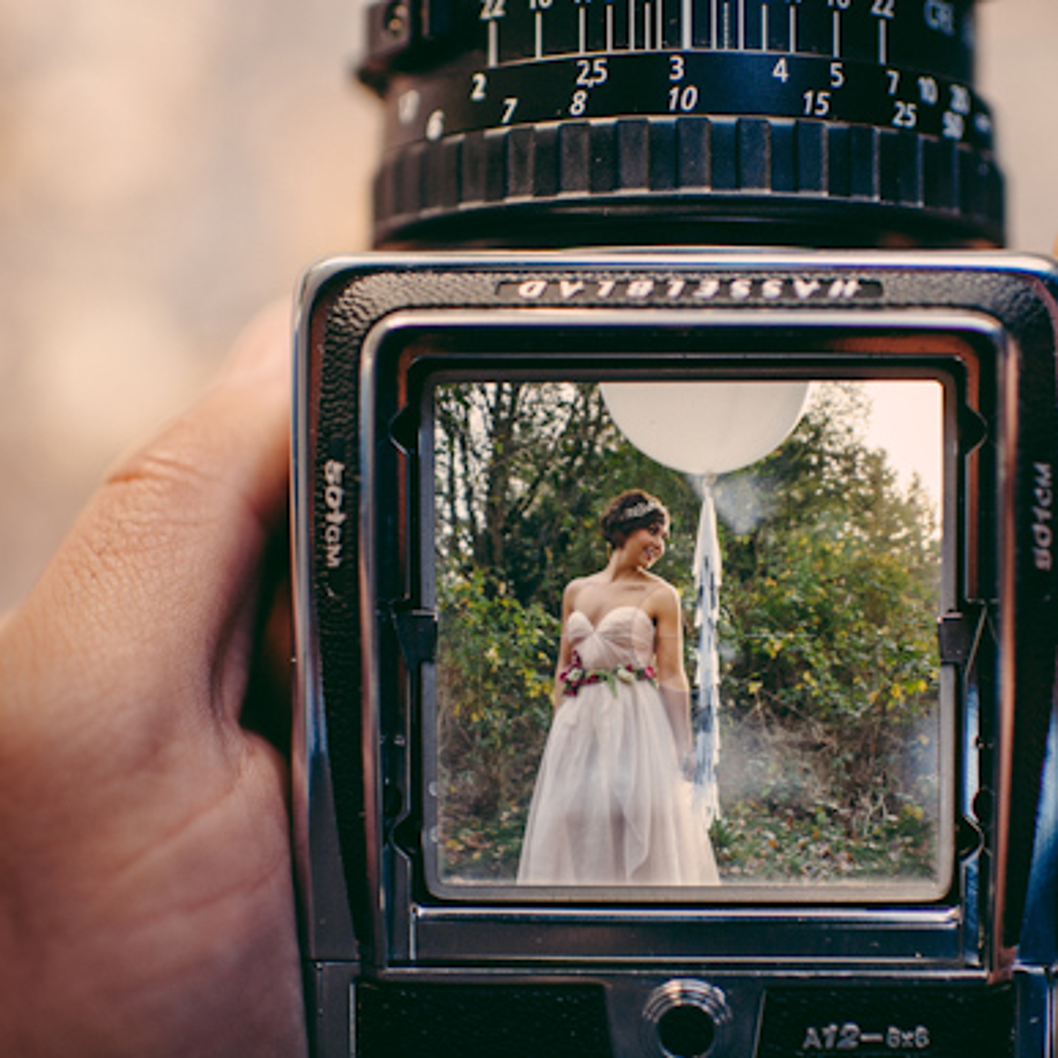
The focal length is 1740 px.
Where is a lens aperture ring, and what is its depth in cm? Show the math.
Location: (687, 179)
Edges: (381, 179), (999, 179)
Apparent span = 999 - 381 = 618 px
Actual span ≈ 7.6 cm
Distance from the camera = focal length * actual span / apparent span = 1740 * 7.6 / 618 = 21.4 cm
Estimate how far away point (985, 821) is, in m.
0.21
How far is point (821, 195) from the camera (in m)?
0.21
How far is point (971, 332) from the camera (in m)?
0.21
